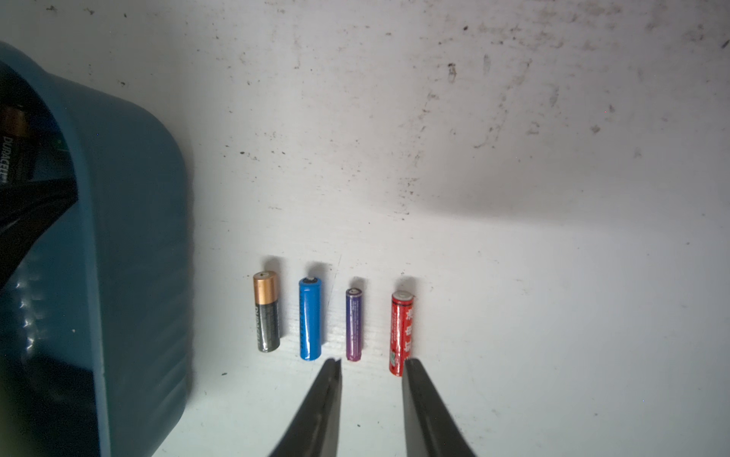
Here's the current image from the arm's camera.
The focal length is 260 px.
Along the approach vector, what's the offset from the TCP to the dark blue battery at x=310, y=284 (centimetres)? 6.2 cm
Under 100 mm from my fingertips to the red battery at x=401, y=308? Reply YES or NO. YES
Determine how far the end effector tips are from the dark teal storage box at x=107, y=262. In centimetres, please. 11.4 cm
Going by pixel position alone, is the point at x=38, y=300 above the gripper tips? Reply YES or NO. YES
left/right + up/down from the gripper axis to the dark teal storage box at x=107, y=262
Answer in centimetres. 10.8 cm to the left / 2.8 cm up
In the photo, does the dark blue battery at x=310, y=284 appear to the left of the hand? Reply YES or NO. YES
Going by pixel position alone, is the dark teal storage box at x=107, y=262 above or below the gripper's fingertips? above
